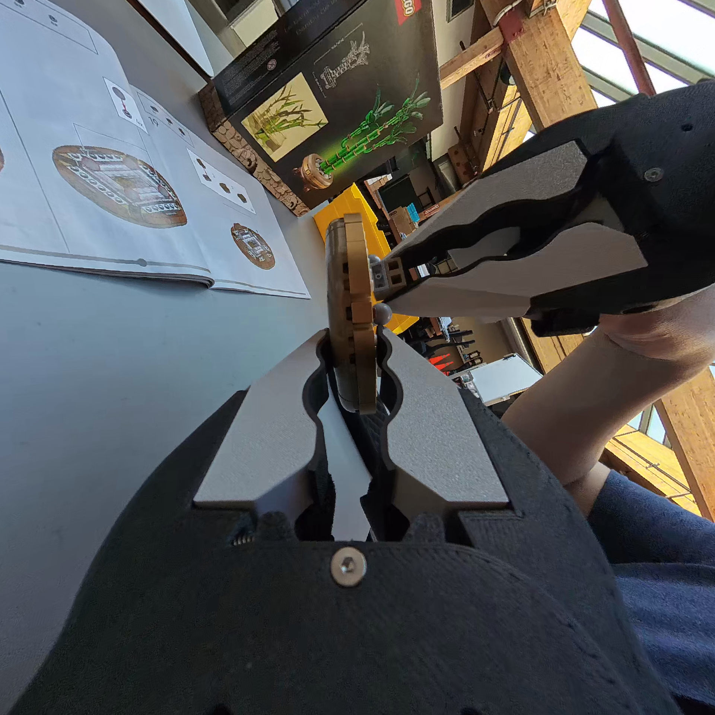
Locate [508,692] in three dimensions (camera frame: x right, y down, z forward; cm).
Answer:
(1.9, 4.3, 3.8)

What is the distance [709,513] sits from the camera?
12.109ft

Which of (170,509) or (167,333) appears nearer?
(170,509)

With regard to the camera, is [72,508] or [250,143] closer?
[72,508]

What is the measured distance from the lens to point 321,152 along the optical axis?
16.14 inches

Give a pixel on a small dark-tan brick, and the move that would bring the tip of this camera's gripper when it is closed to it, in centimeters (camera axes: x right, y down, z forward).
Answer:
(395, 274), offset (1.9, -2.6, -0.9)

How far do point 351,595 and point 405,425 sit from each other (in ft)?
0.139

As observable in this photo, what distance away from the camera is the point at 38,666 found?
9.4 cm

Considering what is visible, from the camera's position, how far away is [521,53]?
12.026ft

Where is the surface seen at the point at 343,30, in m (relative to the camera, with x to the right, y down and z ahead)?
(-0.014, -0.322, 0.296)

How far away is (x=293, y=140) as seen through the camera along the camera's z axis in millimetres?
381

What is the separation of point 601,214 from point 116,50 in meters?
0.376

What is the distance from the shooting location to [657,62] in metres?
4.023

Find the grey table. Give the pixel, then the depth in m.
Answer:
(116,367), 0.150 m

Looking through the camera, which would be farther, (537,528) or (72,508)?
(72,508)

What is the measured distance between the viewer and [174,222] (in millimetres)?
204

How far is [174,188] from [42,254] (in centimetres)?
13.5

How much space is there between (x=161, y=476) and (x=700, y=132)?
21.3 cm

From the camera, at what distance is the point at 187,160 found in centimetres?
27.1
